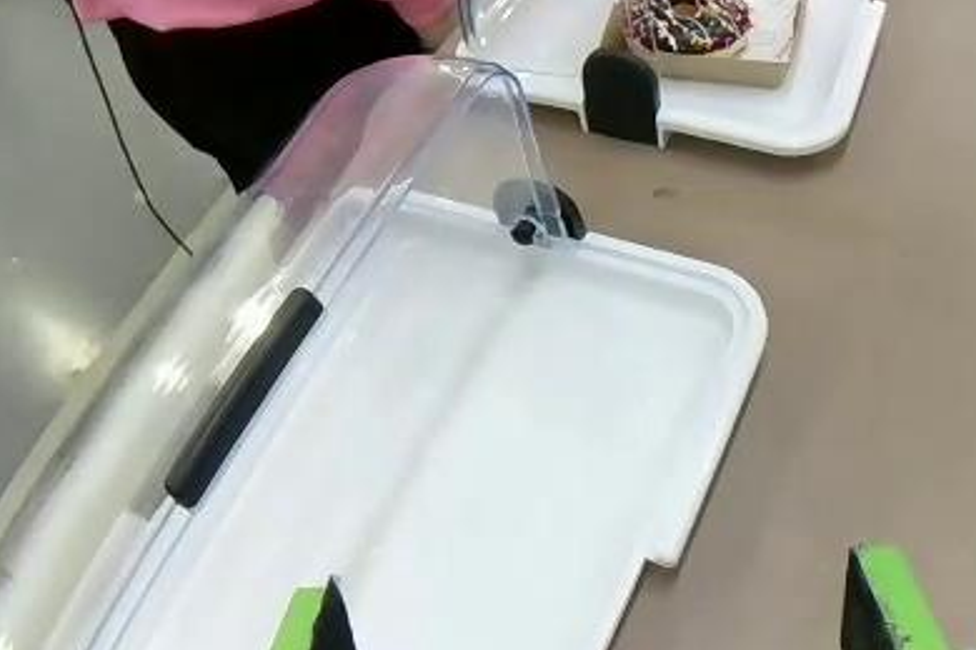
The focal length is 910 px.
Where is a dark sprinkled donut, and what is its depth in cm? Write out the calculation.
Position in the image: (686, 16)
Endpoints: (626, 13), (749, 13)
Apparent size = 749 - 626 = 123 px
True size ≈ 9.3 cm
Depth = focal length * true size / apparent size = 910 * 9.3 / 123 = 68.8 cm
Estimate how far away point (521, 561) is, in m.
0.47
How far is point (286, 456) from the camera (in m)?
0.52
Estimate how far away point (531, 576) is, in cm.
46.1
